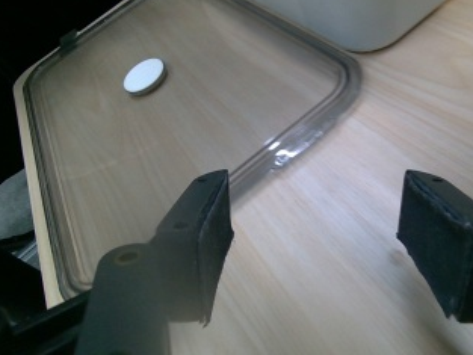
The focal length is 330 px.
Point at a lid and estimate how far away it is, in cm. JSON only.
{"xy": [253, 86], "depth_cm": 21.1}
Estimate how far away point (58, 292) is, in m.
0.174
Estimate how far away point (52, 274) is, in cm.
18.2
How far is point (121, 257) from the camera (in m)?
0.069
